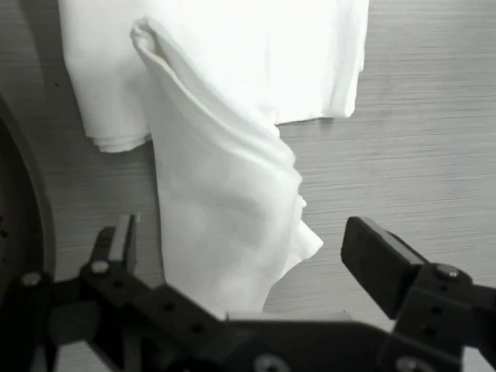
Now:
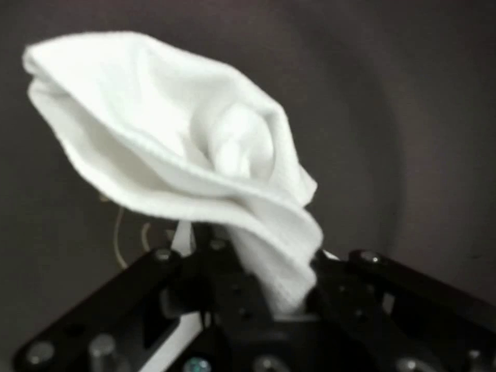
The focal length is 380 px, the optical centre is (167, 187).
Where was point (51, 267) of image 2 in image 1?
out of view
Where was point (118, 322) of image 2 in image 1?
on the gripper
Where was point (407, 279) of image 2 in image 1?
on the gripper
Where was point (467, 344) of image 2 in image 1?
on the gripper
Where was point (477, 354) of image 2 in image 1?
on the gripper
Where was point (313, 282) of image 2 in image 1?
on the gripper
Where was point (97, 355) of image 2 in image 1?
on the gripper
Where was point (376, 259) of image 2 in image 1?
on the gripper
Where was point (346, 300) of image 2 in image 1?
on the gripper
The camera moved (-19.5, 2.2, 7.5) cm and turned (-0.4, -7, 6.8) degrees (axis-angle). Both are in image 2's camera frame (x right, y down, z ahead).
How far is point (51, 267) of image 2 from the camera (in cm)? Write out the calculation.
Same point in image 1: out of view, so can't triangulate
Estimated depth ~ 19.3 cm
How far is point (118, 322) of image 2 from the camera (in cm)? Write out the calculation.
Same point in image 1: it moves with the camera, so can't triangulate
Estimated depth ~ 9.3 cm
